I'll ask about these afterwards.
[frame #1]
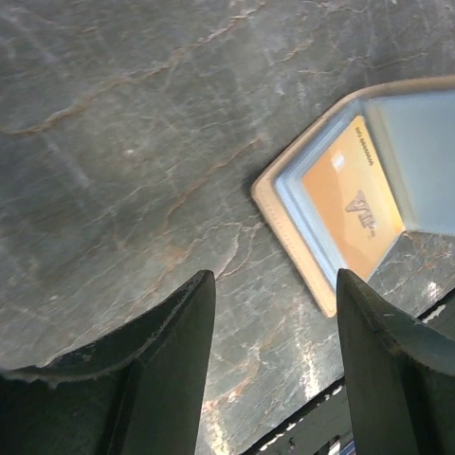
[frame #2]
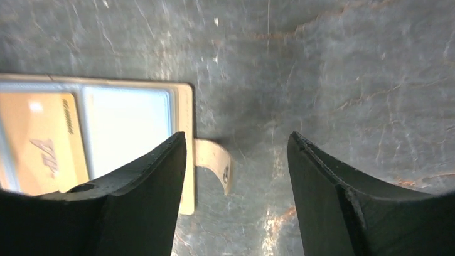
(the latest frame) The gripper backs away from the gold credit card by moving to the right.
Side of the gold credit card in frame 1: right.
